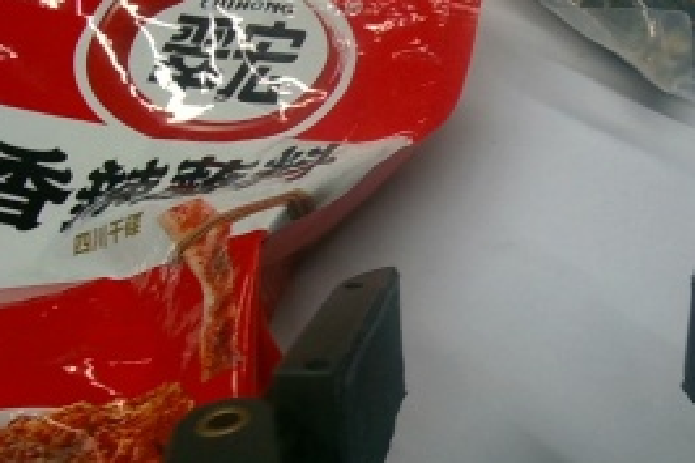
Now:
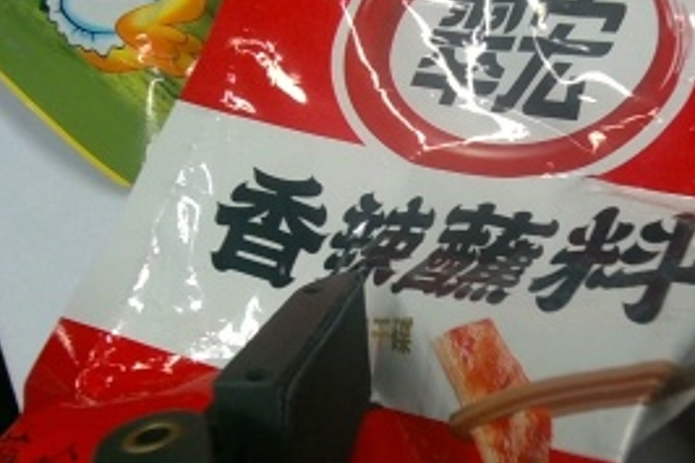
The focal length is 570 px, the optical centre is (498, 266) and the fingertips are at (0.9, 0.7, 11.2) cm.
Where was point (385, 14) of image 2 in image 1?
[122, 31]
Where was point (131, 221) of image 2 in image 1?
out of view
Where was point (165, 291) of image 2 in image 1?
out of view
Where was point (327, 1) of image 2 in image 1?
[70, 18]
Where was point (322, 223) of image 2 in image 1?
[68, 182]
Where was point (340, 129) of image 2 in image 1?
[84, 113]
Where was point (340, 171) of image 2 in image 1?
[85, 144]
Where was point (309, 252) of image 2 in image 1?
[55, 203]
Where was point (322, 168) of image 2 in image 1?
[66, 141]
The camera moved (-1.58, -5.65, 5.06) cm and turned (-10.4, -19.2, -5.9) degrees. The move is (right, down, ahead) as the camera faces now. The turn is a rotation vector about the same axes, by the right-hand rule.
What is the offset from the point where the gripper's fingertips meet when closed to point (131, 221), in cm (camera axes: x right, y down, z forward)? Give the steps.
Match in image 1: out of view, so can't triangulate
Estimated depth ≈ 12.4 cm
Right of the camera = (x − centre x) × depth ÷ focal length = (131 − 498) × 12.4 ÷ 570 = -8.0 cm
Down from the camera = (y − centre y) × depth ÷ focal length = (221 − 266) × 12.4 ÷ 570 = -1.0 cm
From the fingertips = (right, down, depth) − fingertips = (-8.0, -1.0, 12.4) − (0.9, 0.7, 11.2) = (-8.9, -1.7, 1.2) cm
Would the fingertips close on that exact spot? no
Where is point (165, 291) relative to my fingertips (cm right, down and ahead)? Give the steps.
Match in image 1: out of view, so can't triangulate
Estimated depth ≈ 11.3 cm
Right of the camera = (x − centre x) × depth ÷ focal length = (165 − 498) × 11.3 ÷ 570 = -6.6 cm
Down from the camera = (y − centre y) × depth ÷ focal length = (291 − 266) × 11.3 ÷ 570 = 0.5 cm
From the fingertips = (right, down, depth) − fingertips = (-6.6, 0.5, 11.3) − (0.9, 0.7, 11.2) = (-7.5, -0.2, 0.1) cm
Would the fingertips close on that exact spot? no
